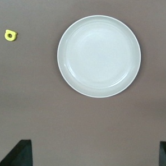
the beige plate near (99, 56) physical width (cm): 19.9
estimated depth of the beige plate near (99, 56) (cm): 53.6
